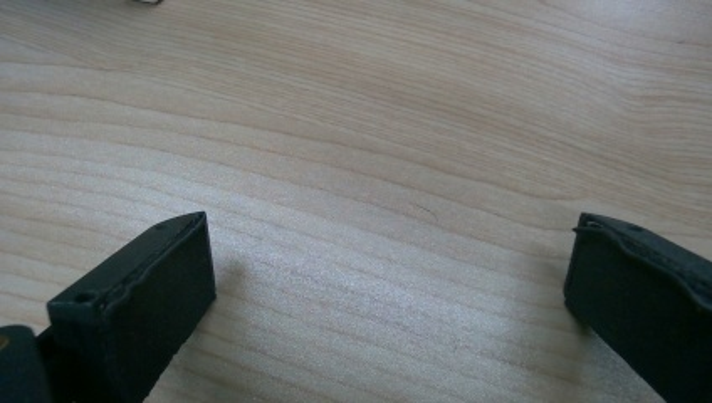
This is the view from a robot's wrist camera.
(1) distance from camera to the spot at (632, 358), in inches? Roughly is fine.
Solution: 3 in
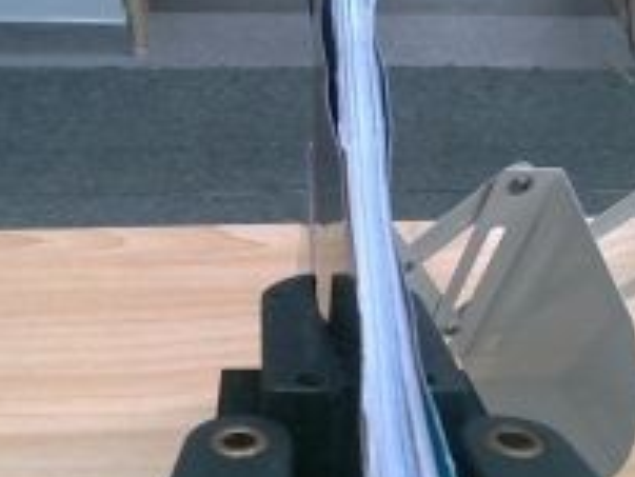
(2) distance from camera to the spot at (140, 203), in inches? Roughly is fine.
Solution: 50 in
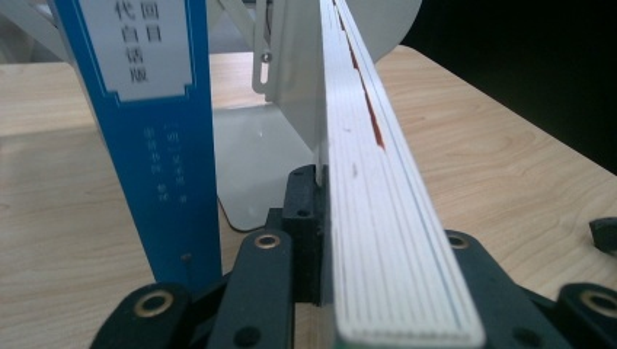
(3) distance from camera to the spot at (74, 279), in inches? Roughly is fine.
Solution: 6 in
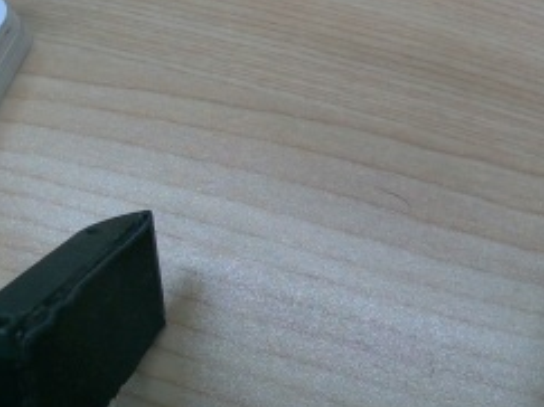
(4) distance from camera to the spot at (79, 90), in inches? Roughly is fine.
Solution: 5 in
